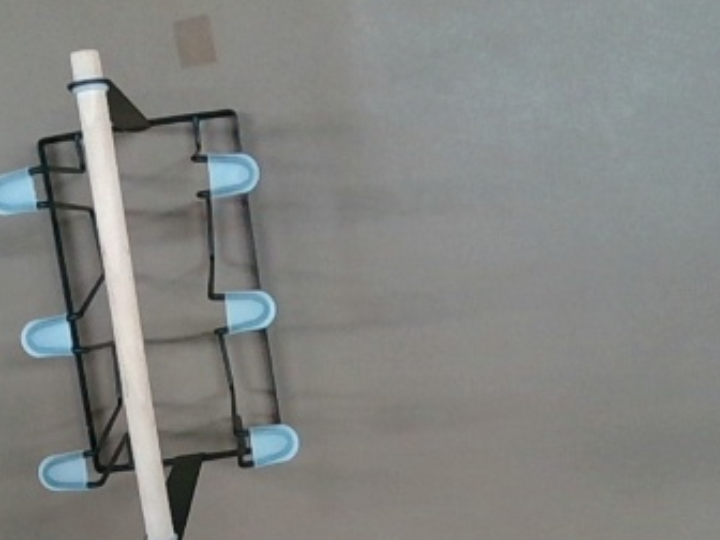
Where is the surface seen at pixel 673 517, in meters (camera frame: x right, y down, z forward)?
(0.219, 0.175, 0.602)

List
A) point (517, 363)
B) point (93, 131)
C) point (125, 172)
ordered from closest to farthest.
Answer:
point (93, 131)
point (125, 172)
point (517, 363)

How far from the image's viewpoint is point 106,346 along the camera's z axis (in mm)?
539

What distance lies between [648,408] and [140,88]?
0.403 meters

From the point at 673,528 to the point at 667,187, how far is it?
0.775 feet

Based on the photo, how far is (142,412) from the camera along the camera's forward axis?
373 mm

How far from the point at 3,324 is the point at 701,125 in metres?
0.478

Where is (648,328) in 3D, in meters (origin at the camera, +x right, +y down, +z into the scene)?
(0.192, 0.042, 0.591)

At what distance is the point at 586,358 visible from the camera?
23.09 inches

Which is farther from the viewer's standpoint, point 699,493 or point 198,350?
point 699,493

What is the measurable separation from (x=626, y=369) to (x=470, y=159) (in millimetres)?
179

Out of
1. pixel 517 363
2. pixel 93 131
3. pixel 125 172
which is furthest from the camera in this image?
pixel 517 363

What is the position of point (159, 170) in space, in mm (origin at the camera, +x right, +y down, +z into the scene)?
(-131, -65, 542)

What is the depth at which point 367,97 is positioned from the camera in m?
0.557

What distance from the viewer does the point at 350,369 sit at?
56.7 cm

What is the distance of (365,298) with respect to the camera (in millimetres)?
565

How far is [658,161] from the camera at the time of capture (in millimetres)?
584

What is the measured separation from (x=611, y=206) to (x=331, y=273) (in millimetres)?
189

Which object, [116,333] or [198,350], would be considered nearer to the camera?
[116,333]

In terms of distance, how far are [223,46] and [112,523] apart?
33.1 cm

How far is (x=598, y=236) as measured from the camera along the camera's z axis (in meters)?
0.582

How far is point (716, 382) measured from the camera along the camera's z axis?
23.58 inches

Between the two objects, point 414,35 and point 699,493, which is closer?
point 414,35
